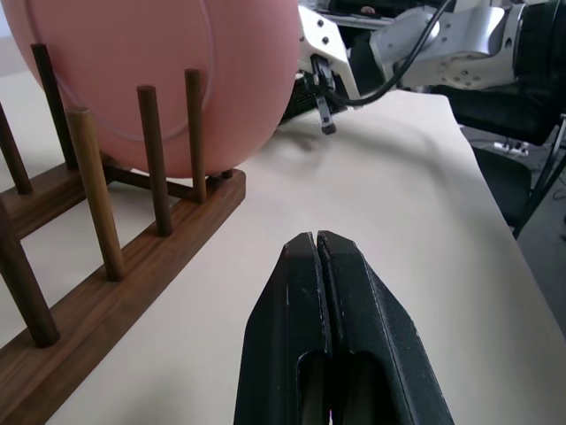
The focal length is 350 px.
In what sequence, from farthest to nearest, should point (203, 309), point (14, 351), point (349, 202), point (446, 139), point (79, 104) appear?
point (446, 139) > point (349, 202) > point (79, 104) > point (203, 309) > point (14, 351)

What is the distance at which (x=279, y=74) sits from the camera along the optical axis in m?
0.183

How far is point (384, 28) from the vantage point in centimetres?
33.4

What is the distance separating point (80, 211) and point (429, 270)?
22.7 cm

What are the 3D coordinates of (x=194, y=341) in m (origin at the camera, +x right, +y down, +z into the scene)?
(-0.039, 0.057, 0.155)

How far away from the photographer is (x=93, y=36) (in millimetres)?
190

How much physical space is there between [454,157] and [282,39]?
10.72 inches

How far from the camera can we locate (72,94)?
216 millimetres

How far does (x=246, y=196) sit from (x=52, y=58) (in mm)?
147

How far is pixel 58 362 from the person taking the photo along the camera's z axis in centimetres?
12.3

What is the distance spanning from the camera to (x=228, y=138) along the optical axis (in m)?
0.202

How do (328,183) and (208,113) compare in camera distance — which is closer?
(208,113)

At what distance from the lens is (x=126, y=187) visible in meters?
0.257

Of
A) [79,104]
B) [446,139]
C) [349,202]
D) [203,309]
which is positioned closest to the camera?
[203,309]

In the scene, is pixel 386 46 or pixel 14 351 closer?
pixel 14 351

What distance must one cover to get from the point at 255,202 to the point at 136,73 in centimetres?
11.3

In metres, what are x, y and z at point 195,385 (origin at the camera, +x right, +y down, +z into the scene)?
(-0.034, 0.069, 0.138)

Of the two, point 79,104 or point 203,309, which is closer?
point 203,309

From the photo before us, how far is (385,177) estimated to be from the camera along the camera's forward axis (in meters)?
0.314

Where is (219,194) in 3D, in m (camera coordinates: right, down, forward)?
(-0.040, -0.012, 0.227)

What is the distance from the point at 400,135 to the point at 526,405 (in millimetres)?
313

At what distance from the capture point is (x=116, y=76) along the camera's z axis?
0.199m

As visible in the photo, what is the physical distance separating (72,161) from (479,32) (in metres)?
0.336
